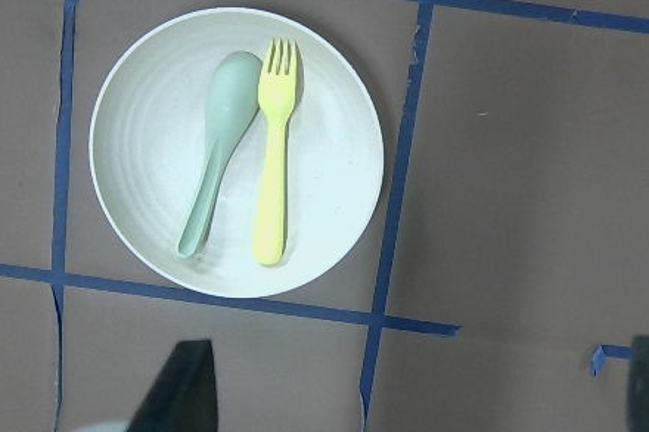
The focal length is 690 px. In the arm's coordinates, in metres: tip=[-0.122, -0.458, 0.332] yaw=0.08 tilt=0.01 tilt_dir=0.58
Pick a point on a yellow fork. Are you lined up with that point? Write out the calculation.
Yellow fork: at (280, 64)
Going straight down, the gripper lands at: (392, 147)
Offset right in the image ≈ -0.075 m
Offset up in the image ≈ 0.059 m
Image right, in the arm's axes = (cos(yaw), sin(yaw)) = (cos(0.08), sin(0.08)) = (0.997, 0.080)
Image up, in the arm's axes = (-sin(yaw), cos(yaw)) = (-0.080, 0.997)
Move = offset right × image right + offset up × image up = -0.075 × (0.997, 0.080) + 0.059 × (-0.080, 0.997) = (-0.079, 0.053) m
Target = tip + move = (-0.122, -0.458) + (-0.079, 0.053) = (-0.201, -0.405) m
Length of the move = √((-0.079)² + 0.053²) = 0.095 m
Lined up (within 0.02 m)? 0.095 ≥ 0.02, so no
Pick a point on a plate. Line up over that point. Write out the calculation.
Plate: at (146, 127)
Going straight down, the gripper lands at: (392, 147)
Offset right in the image ≈ -0.171 m
Offset up in the image ≈ 0.017 m
Image right, in the arm's axes = (cos(yaw), sin(yaw)) = (cos(0.08), sin(0.08)) = (0.997, 0.080)
Image up, in the arm's axes = (-sin(yaw), cos(yaw)) = (-0.080, 0.997)
Move = offset right × image right + offset up × image up = -0.171 × (0.997, 0.080) + 0.017 × (-0.080, 0.997) = (-0.172, 0.003) m
Target = tip + move = (-0.122, -0.458) + (-0.172, 0.003) = (-0.294, -0.455) m
Length of the move = √((-0.172)² + 0.003²) = 0.172 m
Lined up already (within 0.02 m)? 0.172 ≥ 0.02, so no
